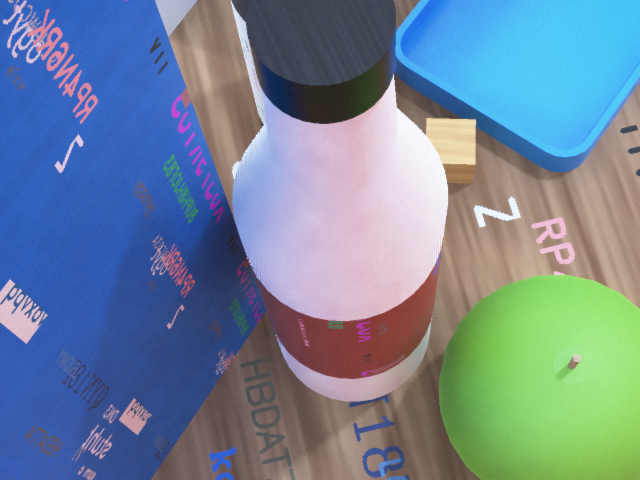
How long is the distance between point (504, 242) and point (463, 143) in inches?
1.70

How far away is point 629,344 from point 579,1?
0.596 feet

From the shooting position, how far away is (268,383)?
43.3cm

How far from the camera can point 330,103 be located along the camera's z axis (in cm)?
22.4

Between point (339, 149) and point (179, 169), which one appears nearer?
point (339, 149)

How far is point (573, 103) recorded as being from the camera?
46.2 centimetres

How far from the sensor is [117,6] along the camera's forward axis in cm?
21.7

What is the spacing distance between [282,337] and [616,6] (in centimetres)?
21.7

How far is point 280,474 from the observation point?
421 millimetres

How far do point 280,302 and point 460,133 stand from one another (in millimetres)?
149

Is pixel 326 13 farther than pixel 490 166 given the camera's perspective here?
No

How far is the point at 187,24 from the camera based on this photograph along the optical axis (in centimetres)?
48.9

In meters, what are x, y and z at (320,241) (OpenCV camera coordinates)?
(0.000, 0.000, 0.281)

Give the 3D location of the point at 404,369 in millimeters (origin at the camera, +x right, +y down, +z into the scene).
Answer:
(31, 47, 408)

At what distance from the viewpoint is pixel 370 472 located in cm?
41.9

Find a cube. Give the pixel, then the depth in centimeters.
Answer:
[454,146], 44.1 centimeters

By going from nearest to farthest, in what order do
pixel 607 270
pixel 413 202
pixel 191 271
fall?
1. pixel 413 202
2. pixel 191 271
3. pixel 607 270

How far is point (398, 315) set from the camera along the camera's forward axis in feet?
1.087
